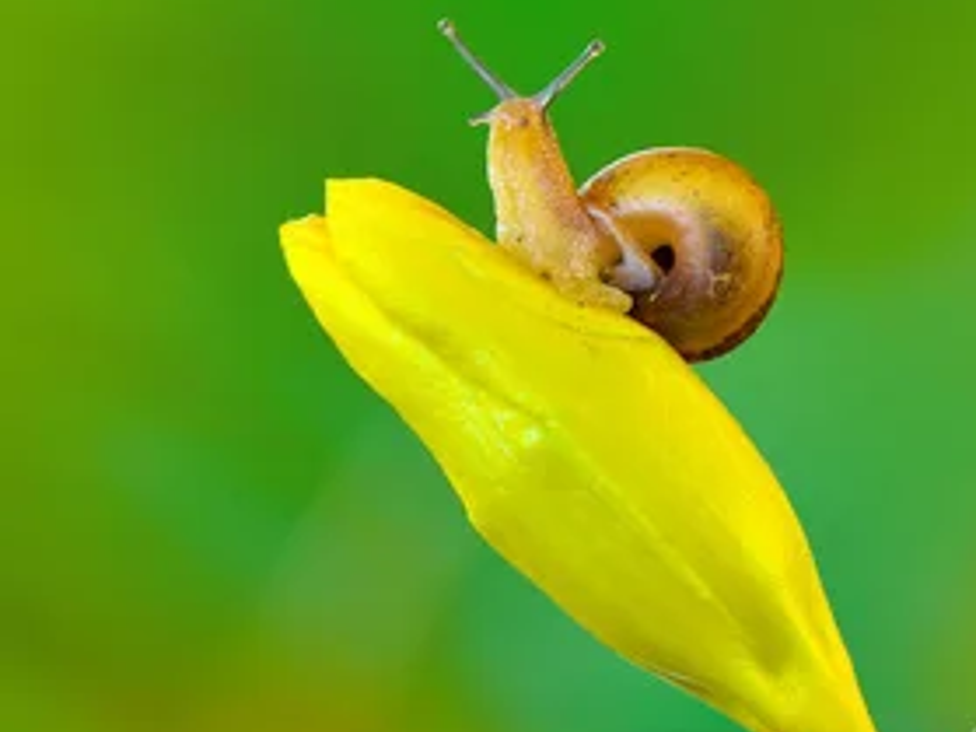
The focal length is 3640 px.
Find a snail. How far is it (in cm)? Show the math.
Pixel: (631, 222)
Endpoints: (439, 29), (767, 309)
Size in pixels = √((767 - 439)² + (309 - 29)²) = 431 px
Actual size ≈ 2.1 cm
Distance = focal length · actual size / size in pixels = 3640 · 2.1 / 431 = 17.7 cm
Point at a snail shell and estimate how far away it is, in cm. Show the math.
Pixel: (690, 246)
Endpoints: (638, 152), (746, 337)
Size in pixels = √((746 - 638)² + (337 - 152)²) = 214 px
Actual size ≈ 1.0 cm
Distance = focal length · actual size / size in pixels = 3640 · 1.0 / 214 = 17.0 cm
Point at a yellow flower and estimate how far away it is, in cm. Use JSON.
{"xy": [662, 551], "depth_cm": 16.4}
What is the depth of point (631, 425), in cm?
16.4
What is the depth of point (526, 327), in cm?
16.3
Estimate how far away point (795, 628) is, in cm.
16.9
